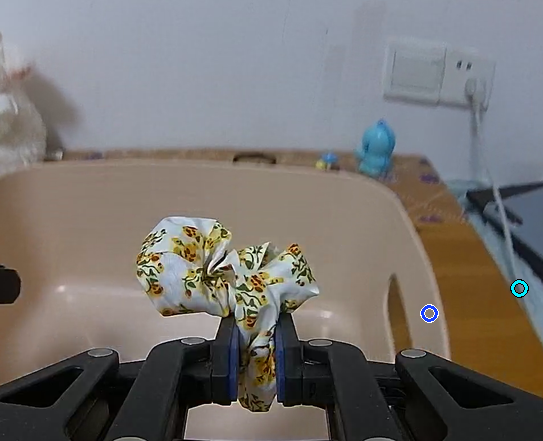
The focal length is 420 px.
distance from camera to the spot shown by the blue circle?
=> 6.9 in
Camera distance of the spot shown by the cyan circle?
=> 18.0 in
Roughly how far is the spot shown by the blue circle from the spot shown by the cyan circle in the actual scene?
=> 14.6 in
